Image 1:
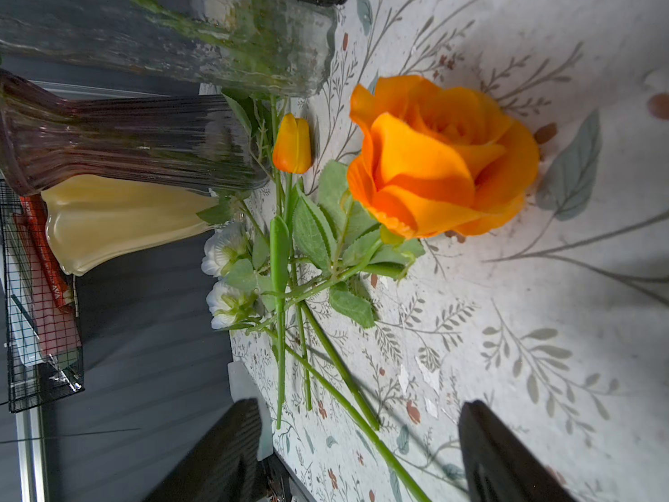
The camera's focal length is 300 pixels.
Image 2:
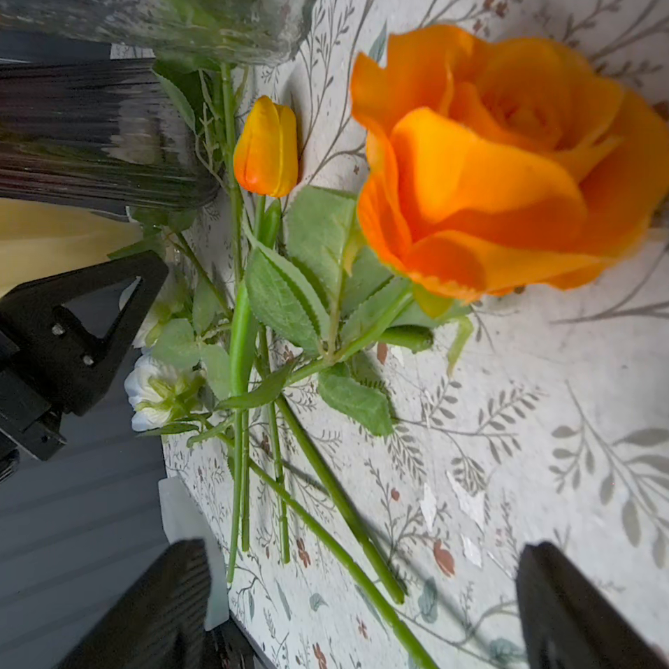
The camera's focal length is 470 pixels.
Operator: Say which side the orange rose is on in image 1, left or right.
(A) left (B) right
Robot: (B) right
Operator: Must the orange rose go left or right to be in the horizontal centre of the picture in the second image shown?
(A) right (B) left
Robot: (B) left
